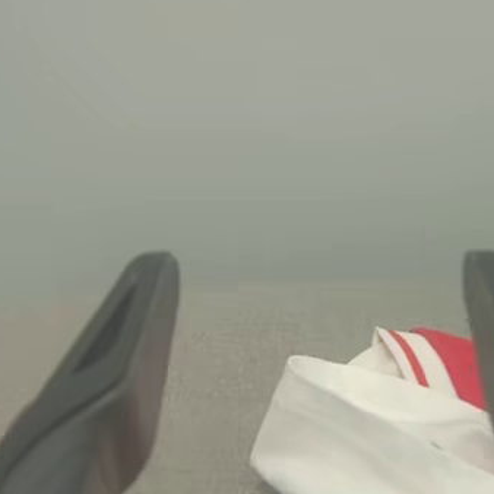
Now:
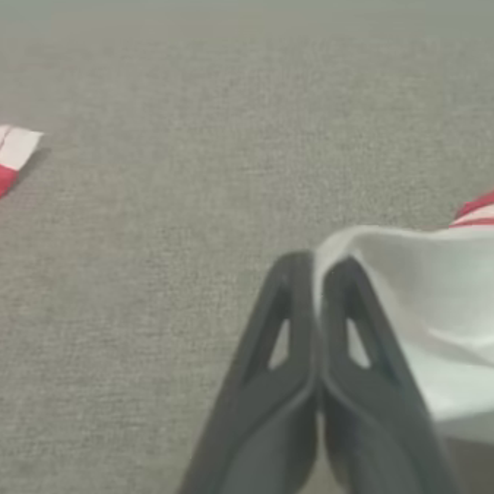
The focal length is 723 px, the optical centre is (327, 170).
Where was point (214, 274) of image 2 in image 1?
out of view
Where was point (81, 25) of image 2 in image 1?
hidden
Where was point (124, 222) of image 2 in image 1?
out of view
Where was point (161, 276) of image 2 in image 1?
out of view
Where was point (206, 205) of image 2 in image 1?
out of view
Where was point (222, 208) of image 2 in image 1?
out of view
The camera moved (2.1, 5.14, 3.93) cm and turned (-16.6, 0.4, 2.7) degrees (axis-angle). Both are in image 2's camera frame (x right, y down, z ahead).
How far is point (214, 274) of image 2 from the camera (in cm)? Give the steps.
Match in image 1: out of view, so can't triangulate
Depth by eye ~ 21.8 cm
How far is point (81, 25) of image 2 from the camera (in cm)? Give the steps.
Match in image 1: hidden, so can't triangulate
Depth by eye ~ 37.9 cm
